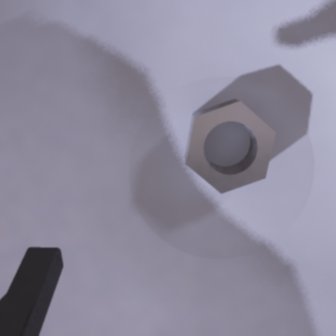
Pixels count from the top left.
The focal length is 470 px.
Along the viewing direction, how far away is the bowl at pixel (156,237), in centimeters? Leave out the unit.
20.7
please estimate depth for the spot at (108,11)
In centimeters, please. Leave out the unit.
16.6
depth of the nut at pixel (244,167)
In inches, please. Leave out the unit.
7.4
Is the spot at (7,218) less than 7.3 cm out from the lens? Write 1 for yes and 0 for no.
0
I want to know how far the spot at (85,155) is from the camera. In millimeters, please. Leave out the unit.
194
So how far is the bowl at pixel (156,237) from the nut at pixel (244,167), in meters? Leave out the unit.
0.051
